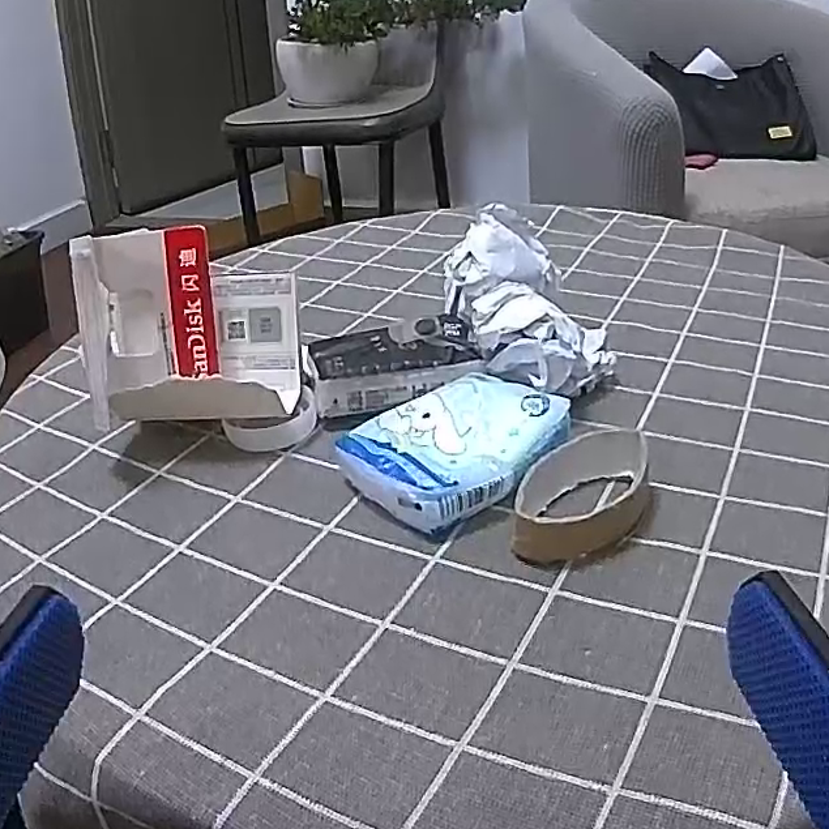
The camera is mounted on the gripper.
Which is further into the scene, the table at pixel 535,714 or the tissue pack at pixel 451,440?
tissue pack
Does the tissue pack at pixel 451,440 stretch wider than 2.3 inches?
yep
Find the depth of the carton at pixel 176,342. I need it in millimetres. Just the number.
327
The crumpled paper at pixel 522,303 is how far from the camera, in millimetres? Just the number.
319
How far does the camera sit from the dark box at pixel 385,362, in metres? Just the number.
0.334
